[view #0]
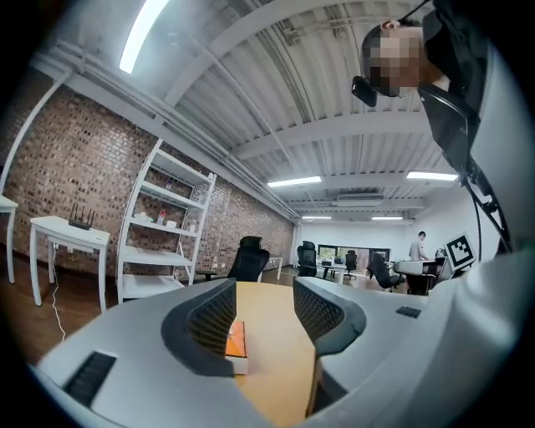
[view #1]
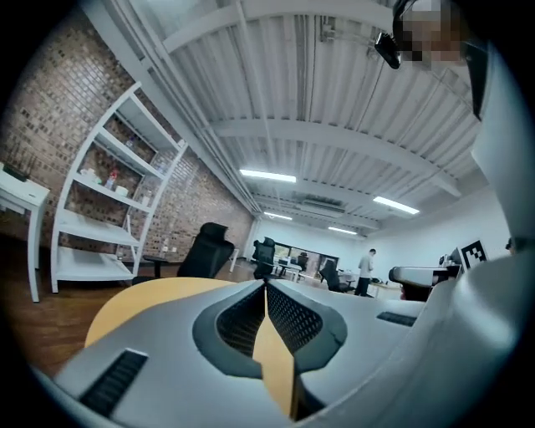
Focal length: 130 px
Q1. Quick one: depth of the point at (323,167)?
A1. Around 2.58 m

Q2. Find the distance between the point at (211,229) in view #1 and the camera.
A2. Around 1.16 m

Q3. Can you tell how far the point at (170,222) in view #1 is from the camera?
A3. Around 2.13 m

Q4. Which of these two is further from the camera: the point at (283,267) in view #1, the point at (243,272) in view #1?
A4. The point at (243,272) in view #1

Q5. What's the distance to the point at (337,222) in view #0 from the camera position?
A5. Around 5.33 m

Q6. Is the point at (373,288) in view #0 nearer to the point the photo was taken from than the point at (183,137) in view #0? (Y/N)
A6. N

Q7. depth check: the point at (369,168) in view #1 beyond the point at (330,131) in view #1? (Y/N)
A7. Y

